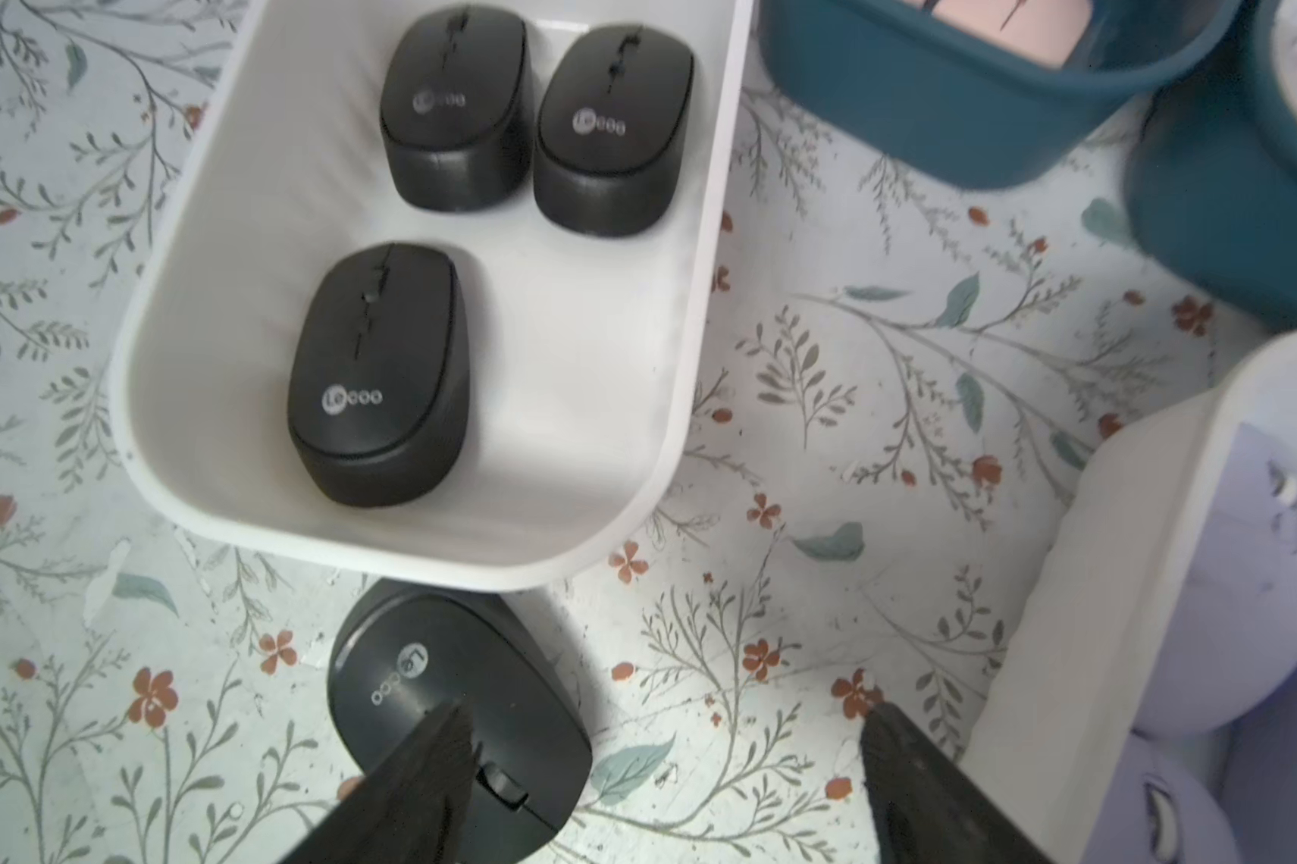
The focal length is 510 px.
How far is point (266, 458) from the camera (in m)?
0.174
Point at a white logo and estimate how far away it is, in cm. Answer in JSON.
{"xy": [584, 121], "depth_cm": 20.2}
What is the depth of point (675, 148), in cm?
20.6
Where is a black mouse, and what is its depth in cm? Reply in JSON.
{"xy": [427, 646], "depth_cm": 16.1}
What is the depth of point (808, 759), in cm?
17.9
